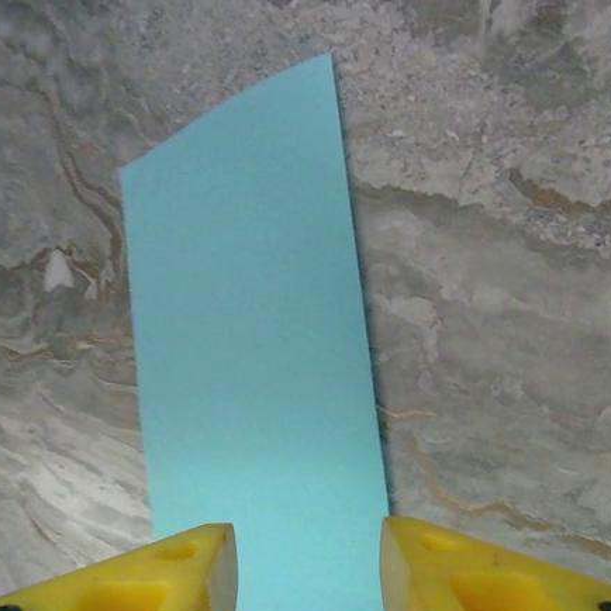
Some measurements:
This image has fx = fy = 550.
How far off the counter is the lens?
13.1 centimetres
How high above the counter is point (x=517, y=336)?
0.0 centimetres
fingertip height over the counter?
5.4 centimetres
